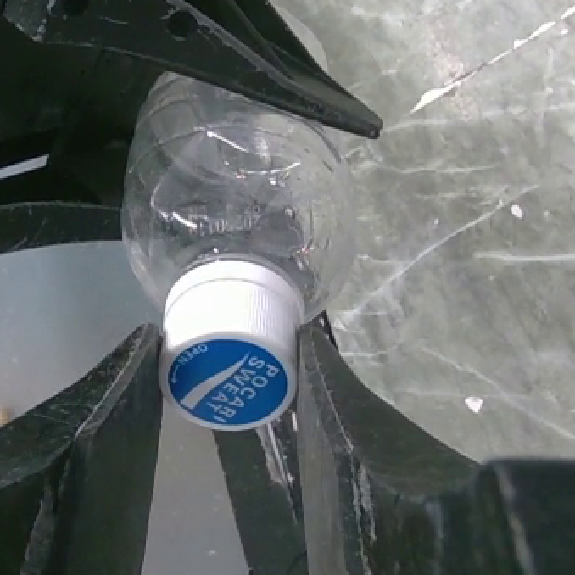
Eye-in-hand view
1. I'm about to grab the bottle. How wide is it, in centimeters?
5.8
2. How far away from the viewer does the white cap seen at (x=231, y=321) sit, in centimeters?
13.0
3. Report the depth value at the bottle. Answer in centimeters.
16.7
